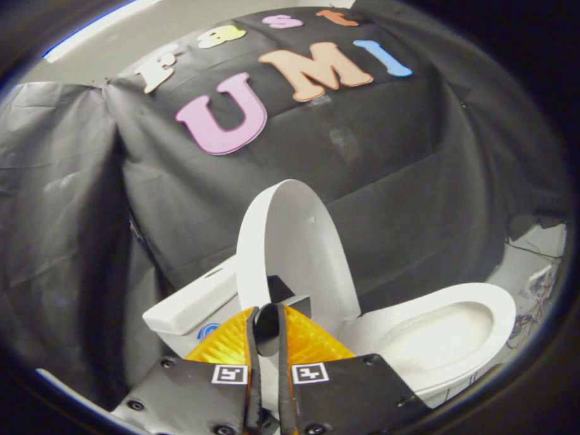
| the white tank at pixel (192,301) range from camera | 22.4 cm |
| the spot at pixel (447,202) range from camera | 61.3 cm |
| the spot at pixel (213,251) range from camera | 64.6 cm |
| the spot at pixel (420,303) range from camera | 34.0 cm |
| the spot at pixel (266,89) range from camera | 54.4 cm |
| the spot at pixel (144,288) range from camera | 51.7 cm |
